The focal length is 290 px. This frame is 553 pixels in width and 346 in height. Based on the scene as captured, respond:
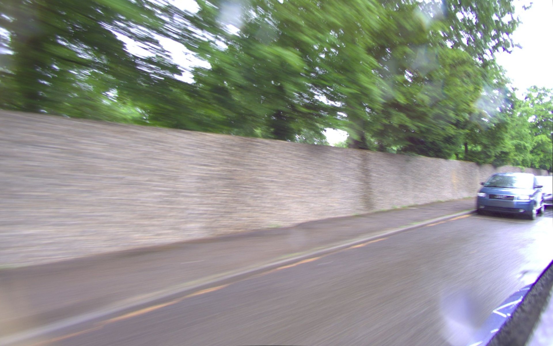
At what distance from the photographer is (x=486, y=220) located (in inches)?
354

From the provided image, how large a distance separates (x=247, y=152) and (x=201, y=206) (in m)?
1.71

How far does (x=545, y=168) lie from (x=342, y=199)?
42.0 metres

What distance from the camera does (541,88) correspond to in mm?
34821

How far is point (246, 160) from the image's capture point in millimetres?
6881

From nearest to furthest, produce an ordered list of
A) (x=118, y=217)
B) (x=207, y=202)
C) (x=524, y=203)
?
1. (x=118, y=217)
2. (x=207, y=202)
3. (x=524, y=203)

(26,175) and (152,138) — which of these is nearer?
(26,175)

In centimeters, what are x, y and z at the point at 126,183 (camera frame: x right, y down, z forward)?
(-265, 23, 517)

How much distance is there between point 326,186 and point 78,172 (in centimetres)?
633

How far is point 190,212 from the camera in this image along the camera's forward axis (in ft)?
19.3

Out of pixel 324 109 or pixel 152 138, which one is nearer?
pixel 152 138

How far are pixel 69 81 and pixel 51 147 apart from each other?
179cm

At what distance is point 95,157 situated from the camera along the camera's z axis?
4.87m

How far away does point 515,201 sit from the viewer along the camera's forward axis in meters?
9.54

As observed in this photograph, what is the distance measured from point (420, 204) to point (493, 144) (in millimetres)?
9813

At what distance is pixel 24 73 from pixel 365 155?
9.50 metres

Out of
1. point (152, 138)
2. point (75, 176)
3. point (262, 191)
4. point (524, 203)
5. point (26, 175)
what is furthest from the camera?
point (524, 203)

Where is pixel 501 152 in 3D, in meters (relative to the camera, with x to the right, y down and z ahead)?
(15.08, -1.08, 18.89)

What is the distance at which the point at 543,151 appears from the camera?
105 ft

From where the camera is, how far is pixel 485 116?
1751cm

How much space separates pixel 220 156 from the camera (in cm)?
646

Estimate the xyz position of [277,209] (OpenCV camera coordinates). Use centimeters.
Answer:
(11, 99, 738)

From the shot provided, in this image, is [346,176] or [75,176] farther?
[346,176]
